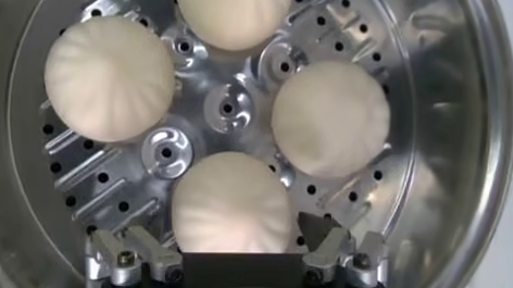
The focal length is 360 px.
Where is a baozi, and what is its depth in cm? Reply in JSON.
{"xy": [230, 203], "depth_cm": 19.2}
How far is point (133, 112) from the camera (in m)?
0.198
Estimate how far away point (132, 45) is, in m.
0.194
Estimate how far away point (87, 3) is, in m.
0.235
